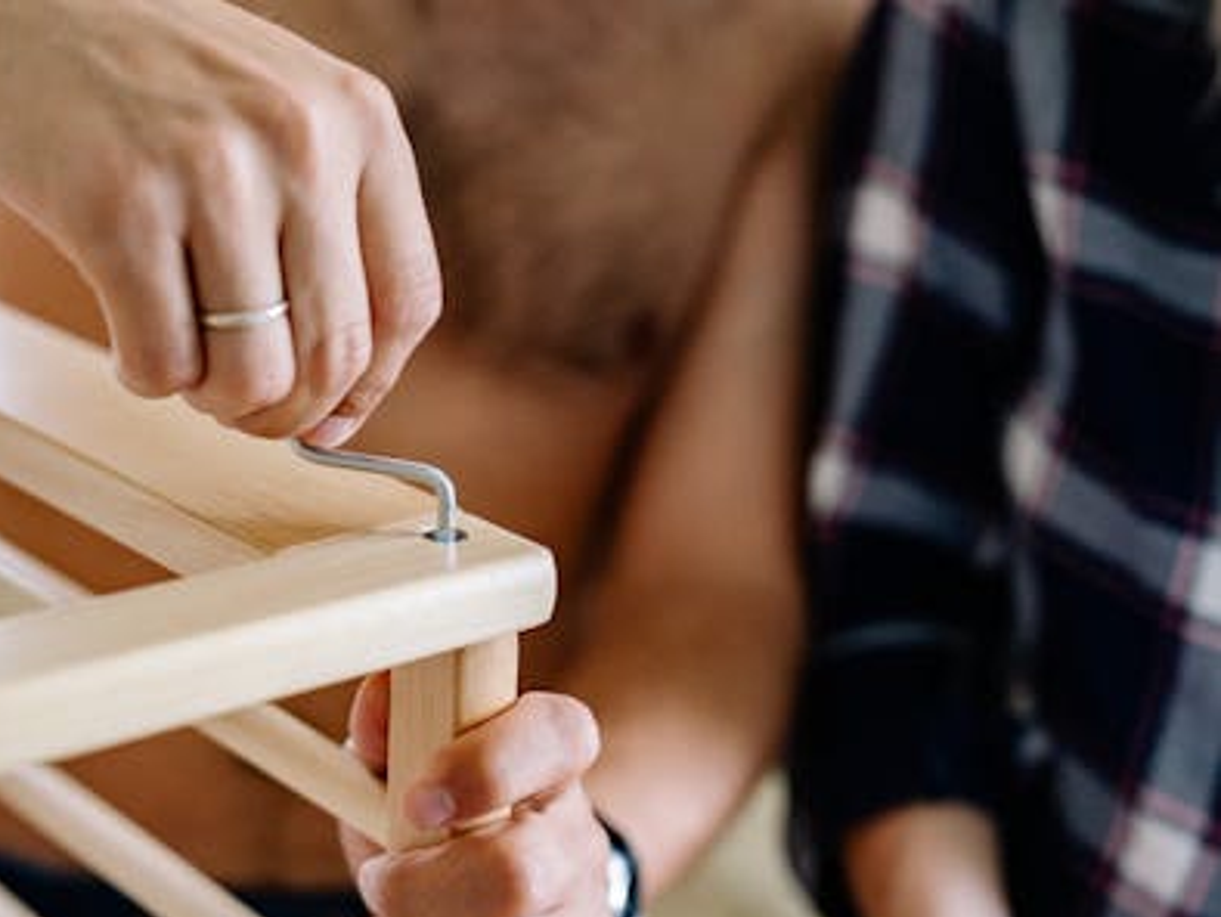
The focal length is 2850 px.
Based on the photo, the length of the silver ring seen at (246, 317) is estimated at 0.020 meters.
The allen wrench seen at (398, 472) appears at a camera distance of 0.691 meters.
